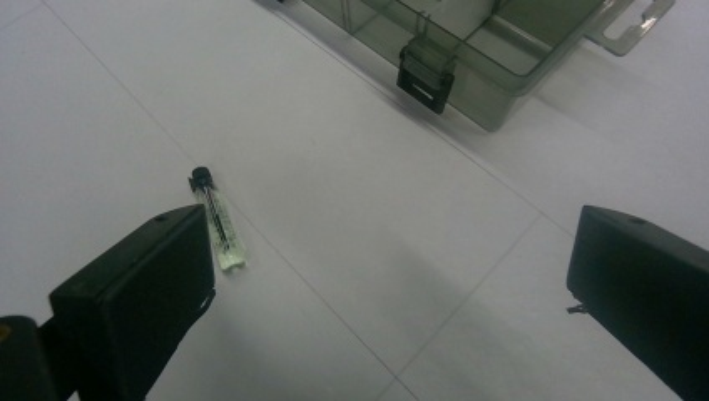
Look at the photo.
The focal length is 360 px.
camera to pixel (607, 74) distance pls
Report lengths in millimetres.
183 millimetres
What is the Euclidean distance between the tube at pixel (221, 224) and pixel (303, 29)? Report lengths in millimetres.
122 millimetres
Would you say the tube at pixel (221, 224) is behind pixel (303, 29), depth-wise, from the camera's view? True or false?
False
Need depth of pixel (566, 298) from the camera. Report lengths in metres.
0.146 metres
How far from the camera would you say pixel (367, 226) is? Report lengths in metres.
0.162 metres
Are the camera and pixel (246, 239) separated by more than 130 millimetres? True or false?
True
